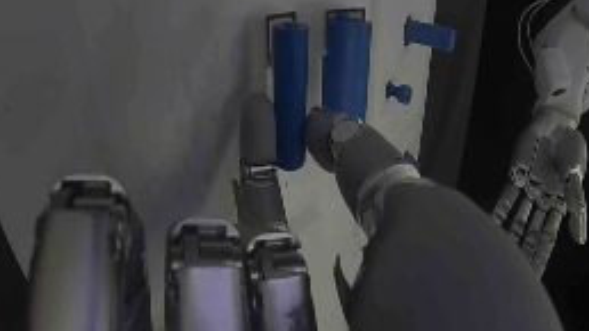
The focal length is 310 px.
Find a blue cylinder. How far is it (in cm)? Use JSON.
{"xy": [345, 69], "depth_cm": 16.4}
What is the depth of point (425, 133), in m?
0.405
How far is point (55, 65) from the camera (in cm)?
7.6
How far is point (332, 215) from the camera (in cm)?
24.7
